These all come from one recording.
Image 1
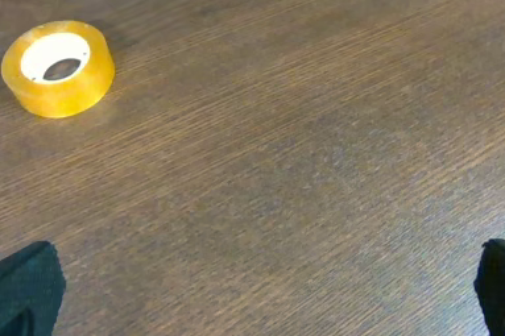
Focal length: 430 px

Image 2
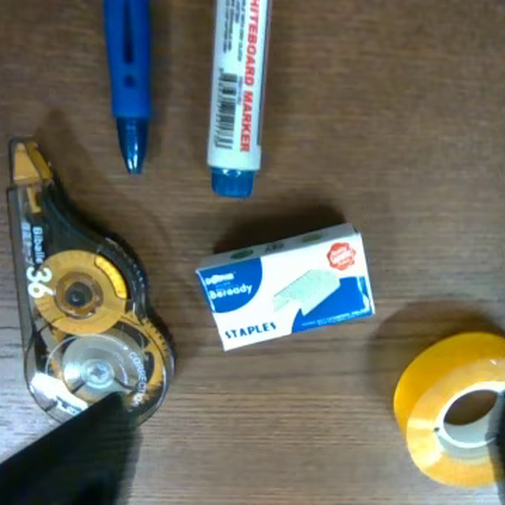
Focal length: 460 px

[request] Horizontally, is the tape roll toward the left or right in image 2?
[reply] Right.
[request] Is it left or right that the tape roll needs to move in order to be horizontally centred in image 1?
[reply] Right.
